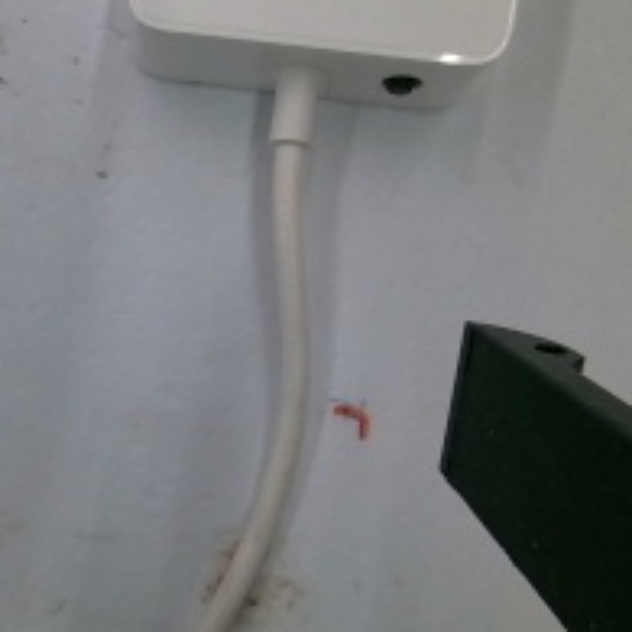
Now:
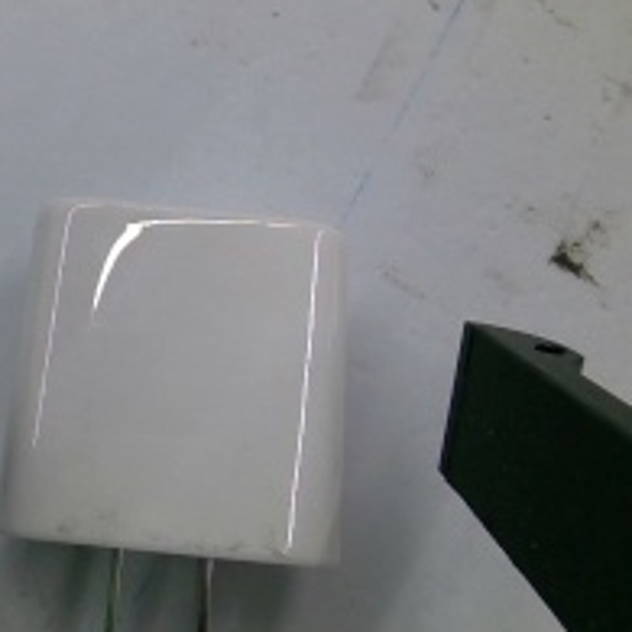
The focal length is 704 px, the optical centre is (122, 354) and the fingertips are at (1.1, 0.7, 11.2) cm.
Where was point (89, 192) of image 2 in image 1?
out of view
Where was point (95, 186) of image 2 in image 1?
out of view
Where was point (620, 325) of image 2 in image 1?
[26, 103]
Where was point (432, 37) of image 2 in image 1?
out of view
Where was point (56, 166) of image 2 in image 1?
out of view
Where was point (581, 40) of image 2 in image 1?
out of view
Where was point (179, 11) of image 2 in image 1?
out of view
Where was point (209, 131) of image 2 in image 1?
out of view
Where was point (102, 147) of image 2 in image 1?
out of view
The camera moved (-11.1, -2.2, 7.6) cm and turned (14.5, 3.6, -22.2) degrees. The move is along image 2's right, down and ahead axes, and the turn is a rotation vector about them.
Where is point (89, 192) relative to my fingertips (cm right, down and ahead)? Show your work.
Match in image 1: out of view, so can't triangulate
Depth ≈ 13.1 cm
Right of the camera = (x - centre x) · depth / focal length = (89 - 122) · 13.1 / 704 = -0.6 cm
Down from the camera = (y - centre y) · depth / focal length = (192 - 354) · 13.1 / 704 = -3.0 cm
Offset = (right, down, depth) - fingertips = (-0.6, -3.0, 13.1) - (1.1, 0.7, 11.2) = (-1.7, -3.7, 1.9) cm
Would closing now pinch that exact spot? no
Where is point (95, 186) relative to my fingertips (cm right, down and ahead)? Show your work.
Match in image 1: out of view, so can't triangulate
Depth ≈ 13.1 cm
Right of the camera = (x - centre x) · depth / focal length = (95 - 122) · 13.1 / 704 = -0.5 cm
Down from the camera = (y - centre y) · depth / focal length = (186 - 354) · 13.1 / 704 = -3.1 cm
Offset = (right, down, depth) - fingertips = (-0.5, -3.1, 13.1) - (1.1, 0.7, 11.2) = (-1.6, -3.8, 1.9) cm
Would closing now pinch that exact spot? no
